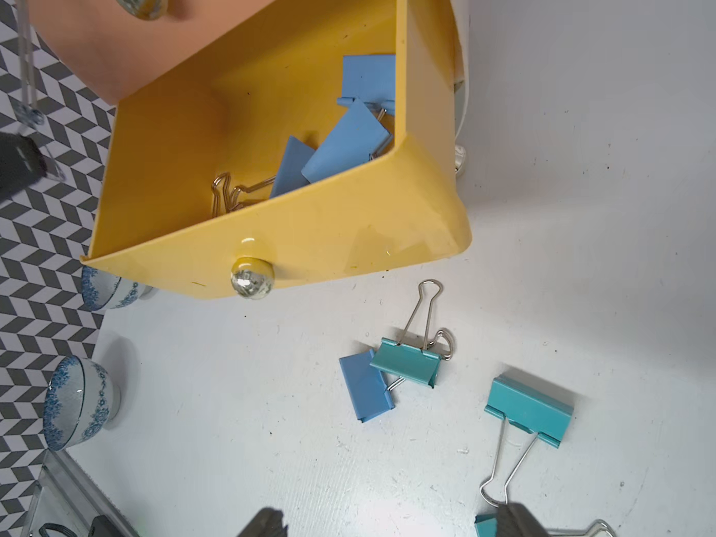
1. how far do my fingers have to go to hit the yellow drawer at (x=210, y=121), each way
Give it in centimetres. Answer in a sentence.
The fingertips will meet the yellow drawer at (x=210, y=121) after a gripper-frame move of 12.4 cm left, 9.5 cm up and 24.7 cm forward.
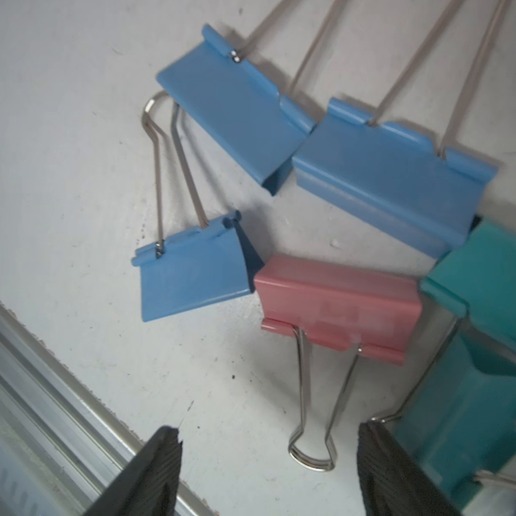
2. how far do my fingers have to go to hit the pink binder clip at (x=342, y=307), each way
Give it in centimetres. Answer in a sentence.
The fingertips will meet the pink binder clip at (x=342, y=307) after a gripper-frame move of 2.4 cm right, 3.9 cm up and 1.1 cm forward.
